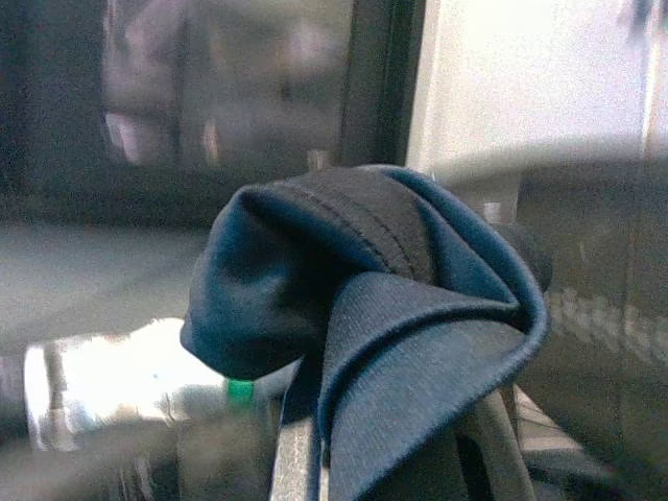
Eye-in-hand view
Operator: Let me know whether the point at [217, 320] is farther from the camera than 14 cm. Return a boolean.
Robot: False
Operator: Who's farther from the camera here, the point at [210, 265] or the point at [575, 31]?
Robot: The point at [575, 31].
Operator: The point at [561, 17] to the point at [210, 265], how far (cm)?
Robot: 66.5 cm.
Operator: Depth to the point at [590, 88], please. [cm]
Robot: 52.2 cm.
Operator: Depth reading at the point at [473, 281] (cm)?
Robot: 6.8 cm.
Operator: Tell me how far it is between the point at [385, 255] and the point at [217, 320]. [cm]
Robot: 3.2 cm.
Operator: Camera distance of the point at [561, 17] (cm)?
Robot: 56.3 cm.
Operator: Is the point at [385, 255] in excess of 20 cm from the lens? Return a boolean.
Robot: False
